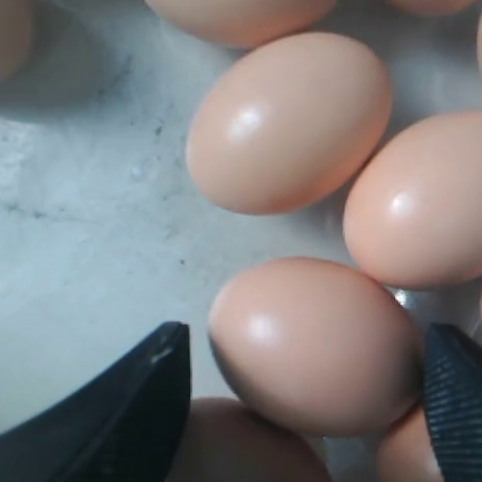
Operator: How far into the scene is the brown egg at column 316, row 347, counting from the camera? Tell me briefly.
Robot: Close to 111 millimetres.
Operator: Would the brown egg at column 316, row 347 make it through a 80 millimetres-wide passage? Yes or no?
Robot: Yes
